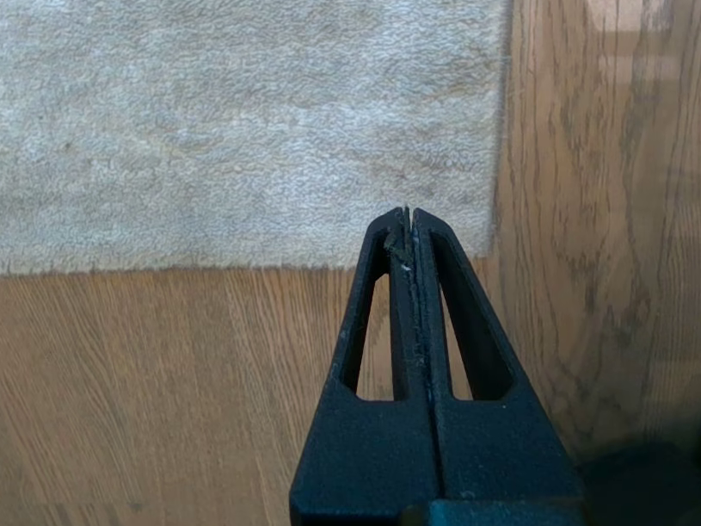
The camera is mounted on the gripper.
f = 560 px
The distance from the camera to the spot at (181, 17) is 15.9 in.
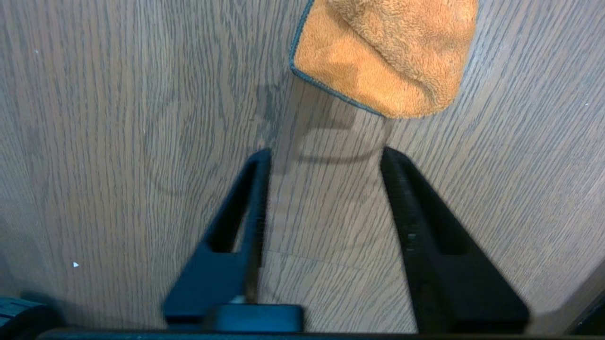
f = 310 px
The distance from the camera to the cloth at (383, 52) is 8.5 in.
